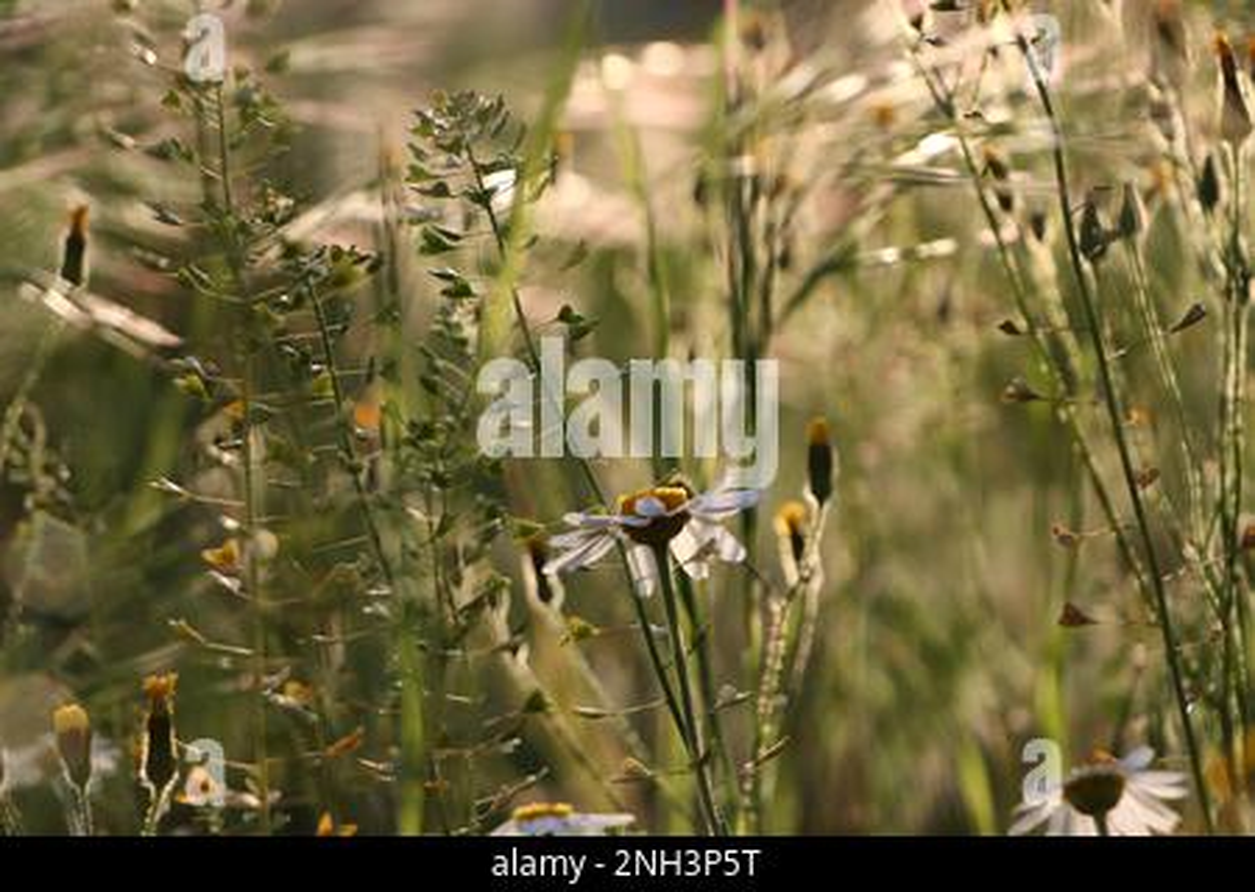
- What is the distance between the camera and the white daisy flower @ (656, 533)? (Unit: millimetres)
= 419
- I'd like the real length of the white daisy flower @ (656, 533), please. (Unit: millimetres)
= 25
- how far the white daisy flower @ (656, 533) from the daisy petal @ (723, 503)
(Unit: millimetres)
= 10
